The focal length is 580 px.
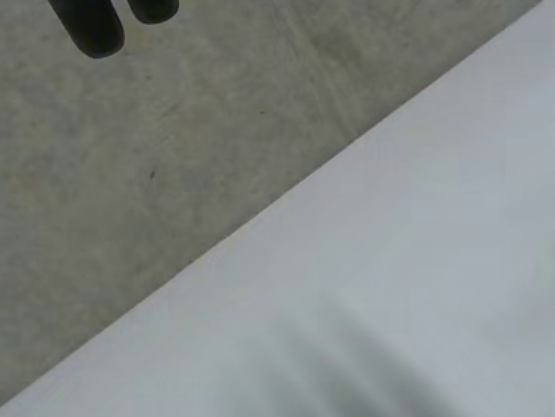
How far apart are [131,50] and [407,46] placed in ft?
1.012

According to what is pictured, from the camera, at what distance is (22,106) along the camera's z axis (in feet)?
1.776

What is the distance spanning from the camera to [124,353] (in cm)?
53.3

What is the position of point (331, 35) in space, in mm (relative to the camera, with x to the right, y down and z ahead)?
(59, -190, 621)

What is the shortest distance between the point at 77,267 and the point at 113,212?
0.065m

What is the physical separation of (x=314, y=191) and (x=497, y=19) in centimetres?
32.8

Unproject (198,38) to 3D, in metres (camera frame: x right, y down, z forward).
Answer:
(-0.078, -0.171, 0.578)

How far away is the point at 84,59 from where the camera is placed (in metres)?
0.549

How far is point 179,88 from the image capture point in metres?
0.583

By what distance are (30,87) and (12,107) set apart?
0.024 m

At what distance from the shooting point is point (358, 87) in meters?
0.644

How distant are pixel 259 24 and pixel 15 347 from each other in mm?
402

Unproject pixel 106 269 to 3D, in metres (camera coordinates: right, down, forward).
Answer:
(-0.171, 0.061, 0.597)

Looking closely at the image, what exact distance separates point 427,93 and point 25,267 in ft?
1.508

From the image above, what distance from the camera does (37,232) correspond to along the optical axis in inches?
22.41

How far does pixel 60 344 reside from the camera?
1.960 feet

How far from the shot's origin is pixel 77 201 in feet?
1.886

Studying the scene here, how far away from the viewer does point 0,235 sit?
1.835 ft
